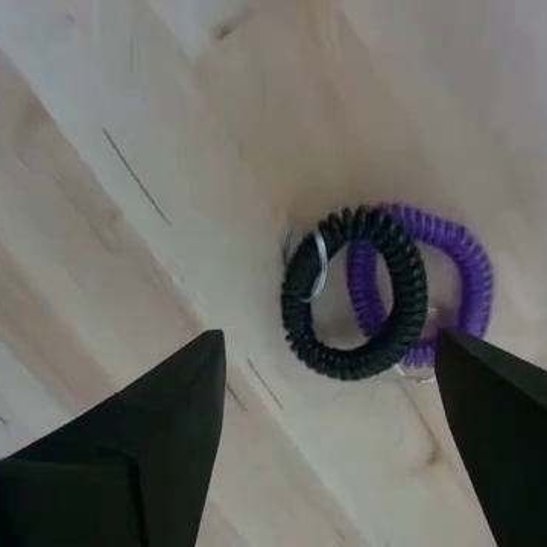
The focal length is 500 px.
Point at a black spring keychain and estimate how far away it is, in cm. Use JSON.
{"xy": [359, 363], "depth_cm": 15.6}
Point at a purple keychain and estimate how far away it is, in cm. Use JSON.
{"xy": [436, 233], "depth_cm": 14.7}
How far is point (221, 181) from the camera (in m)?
0.15
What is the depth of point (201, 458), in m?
0.09
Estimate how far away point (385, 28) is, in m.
0.13
